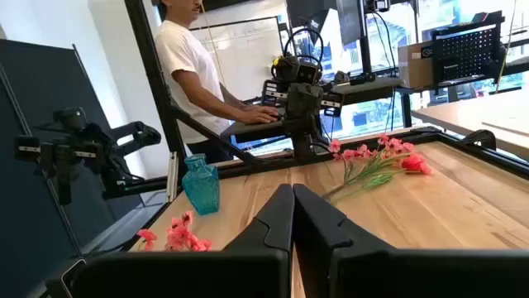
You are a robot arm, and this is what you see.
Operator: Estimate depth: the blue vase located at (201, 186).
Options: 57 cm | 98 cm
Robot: 57 cm
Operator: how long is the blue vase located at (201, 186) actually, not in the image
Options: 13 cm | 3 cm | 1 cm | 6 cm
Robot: 13 cm
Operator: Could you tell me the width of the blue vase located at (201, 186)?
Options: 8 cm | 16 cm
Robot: 8 cm
